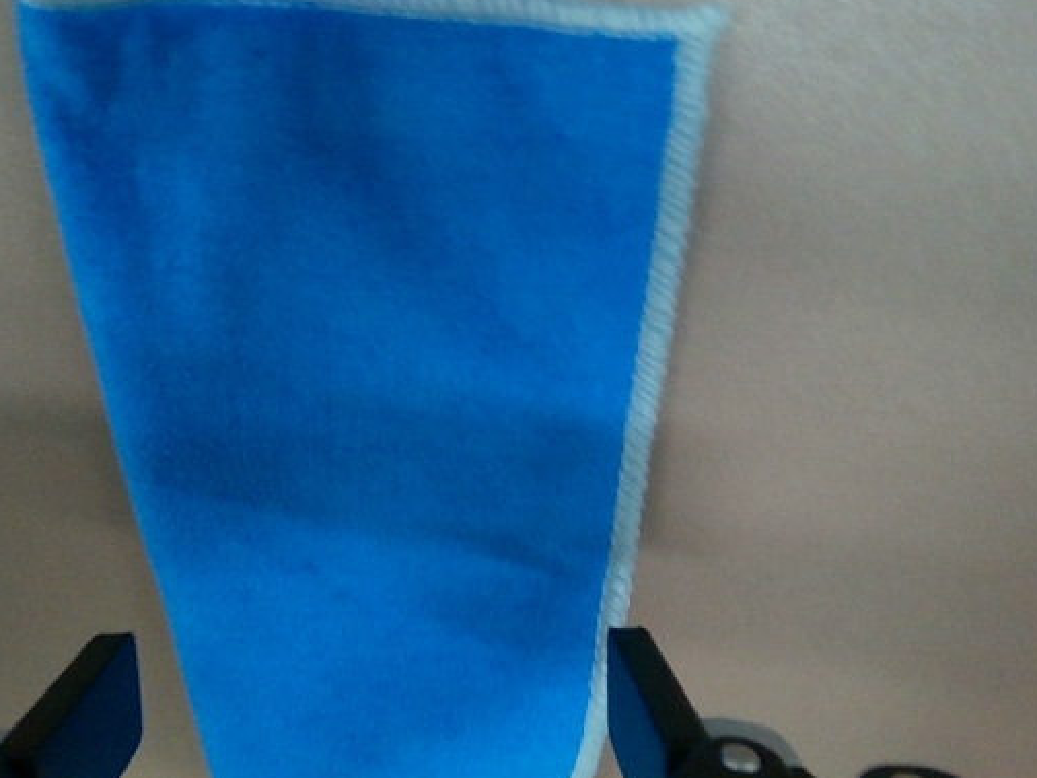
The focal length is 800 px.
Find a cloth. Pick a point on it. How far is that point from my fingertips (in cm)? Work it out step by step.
Where the fingertips would meet: pixel (375, 641), depth ≈ 16.4 cm
Cloth: pixel (375, 390), depth ≈ 18.0 cm
Forward = object depth − fingertip depth = 18.0 − 16.4 = 1.6 cm
Right of the fingertips ≈ -0.1 cm
Down from the fingertips ≈ -5.1 cm
Total distance = √(forward² + right² + down²) = √(1.6² + (-0.1)² + (-5.1)²) = 5.3 cm
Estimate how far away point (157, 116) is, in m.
0.160
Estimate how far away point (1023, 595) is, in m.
0.186
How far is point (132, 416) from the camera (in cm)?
18.7
